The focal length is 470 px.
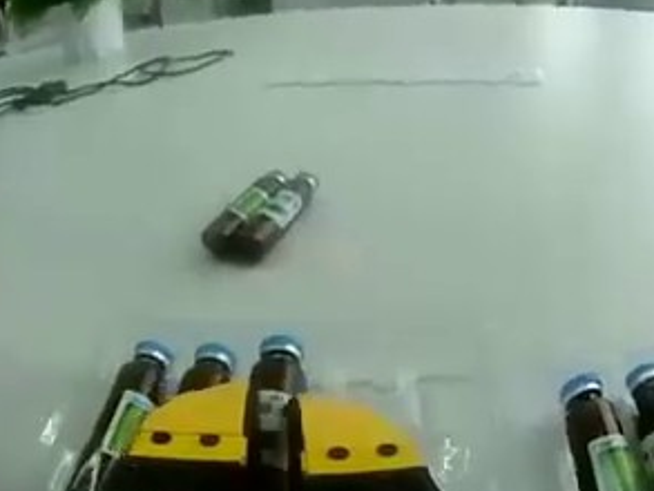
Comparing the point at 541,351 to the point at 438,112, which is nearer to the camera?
the point at 541,351

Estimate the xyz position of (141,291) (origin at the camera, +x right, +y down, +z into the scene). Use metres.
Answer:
(-0.089, 0.024, 0.219)

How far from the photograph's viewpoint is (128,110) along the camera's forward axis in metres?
0.480

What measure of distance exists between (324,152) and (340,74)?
0.209 meters

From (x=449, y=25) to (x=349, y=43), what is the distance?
8.11 inches

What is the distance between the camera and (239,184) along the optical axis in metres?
0.305

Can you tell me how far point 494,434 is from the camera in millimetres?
142

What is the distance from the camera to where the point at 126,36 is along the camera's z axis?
1.008 m

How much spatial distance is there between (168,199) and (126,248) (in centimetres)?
5.6

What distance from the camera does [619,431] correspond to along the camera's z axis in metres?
0.114

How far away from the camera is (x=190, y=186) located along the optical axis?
309mm

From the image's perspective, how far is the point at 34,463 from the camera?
0.135m

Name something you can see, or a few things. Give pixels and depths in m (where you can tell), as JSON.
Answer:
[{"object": "tray", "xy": [445, 402], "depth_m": 0.156}, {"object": "bottle", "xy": [271, 396]}]

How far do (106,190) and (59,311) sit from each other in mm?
136

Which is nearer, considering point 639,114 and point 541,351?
point 541,351

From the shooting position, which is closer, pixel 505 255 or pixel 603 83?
pixel 505 255

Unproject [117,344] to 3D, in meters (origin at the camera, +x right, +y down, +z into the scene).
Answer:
(-0.089, 0.046, 0.188)

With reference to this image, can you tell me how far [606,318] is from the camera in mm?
174
